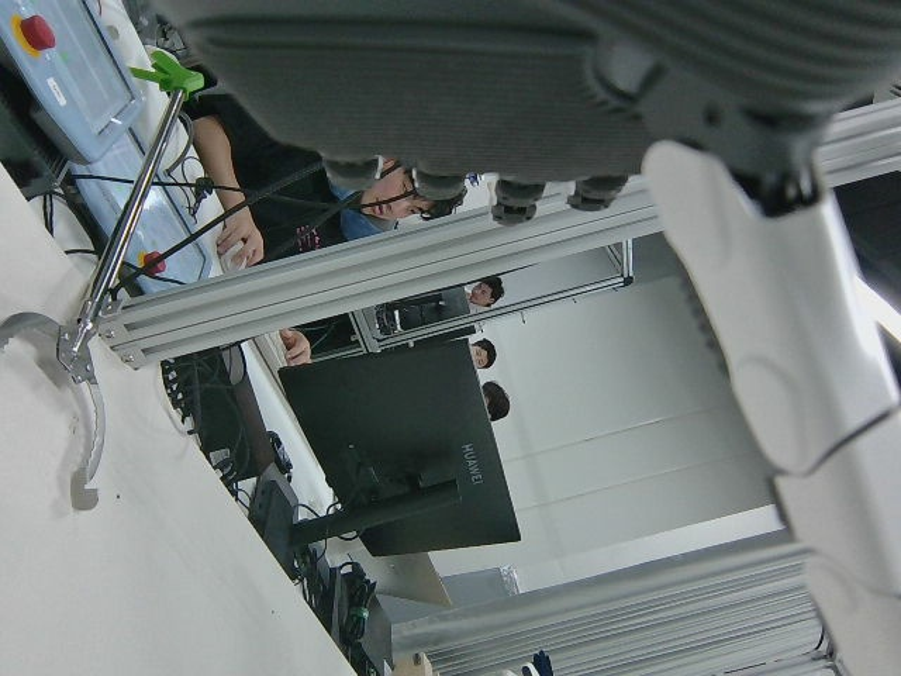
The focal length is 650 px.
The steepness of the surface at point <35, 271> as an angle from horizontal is 0 degrees.
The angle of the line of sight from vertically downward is 89 degrees.
